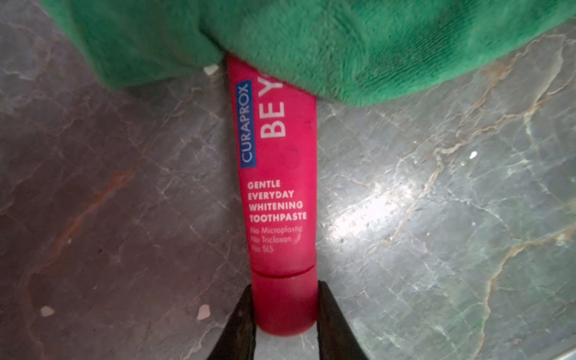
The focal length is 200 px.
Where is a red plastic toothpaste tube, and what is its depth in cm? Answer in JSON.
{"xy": [273, 108], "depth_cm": 7.7}
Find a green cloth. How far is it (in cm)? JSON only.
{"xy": [361, 51], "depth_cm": 8.4}
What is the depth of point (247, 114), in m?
0.078
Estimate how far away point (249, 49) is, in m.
0.074
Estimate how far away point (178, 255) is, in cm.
10.3
